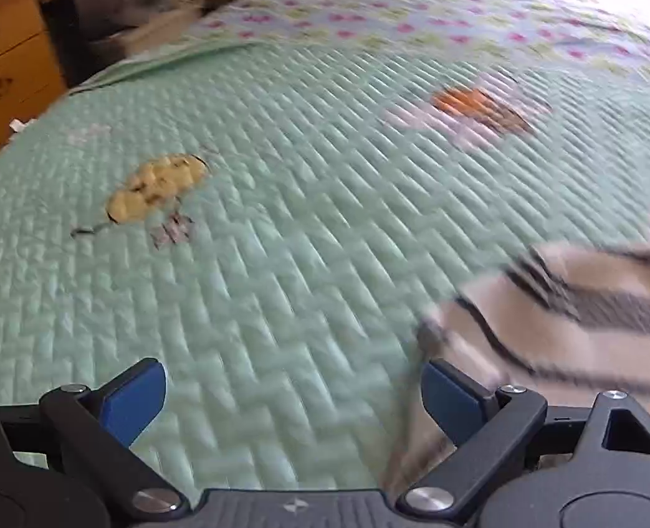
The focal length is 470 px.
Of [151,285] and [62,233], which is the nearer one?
[151,285]

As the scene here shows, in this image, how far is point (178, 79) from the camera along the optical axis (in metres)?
0.57

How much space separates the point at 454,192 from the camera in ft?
1.11

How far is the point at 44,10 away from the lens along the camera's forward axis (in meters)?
1.06

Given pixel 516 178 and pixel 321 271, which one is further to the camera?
pixel 516 178

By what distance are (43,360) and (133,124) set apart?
0.32 metres

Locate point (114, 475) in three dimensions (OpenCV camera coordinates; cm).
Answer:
(-3.3, 3.4, 6.3)

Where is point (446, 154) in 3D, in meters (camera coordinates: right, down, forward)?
(0.104, -0.093, 0.379)

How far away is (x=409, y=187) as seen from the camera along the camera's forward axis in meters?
0.35

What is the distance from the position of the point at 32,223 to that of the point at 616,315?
1.532 feet

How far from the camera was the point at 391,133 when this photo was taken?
0.41 metres

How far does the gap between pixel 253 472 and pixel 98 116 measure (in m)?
0.49

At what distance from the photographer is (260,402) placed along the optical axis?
0.763 feet

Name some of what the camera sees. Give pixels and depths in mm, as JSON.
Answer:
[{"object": "green quilted bed", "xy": [289, 261], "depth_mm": 304}]

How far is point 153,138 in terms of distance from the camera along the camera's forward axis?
0.45 meters

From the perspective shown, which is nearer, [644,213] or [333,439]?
[333,439]

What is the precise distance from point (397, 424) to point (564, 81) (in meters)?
0.47

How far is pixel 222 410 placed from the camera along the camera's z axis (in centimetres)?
23.0
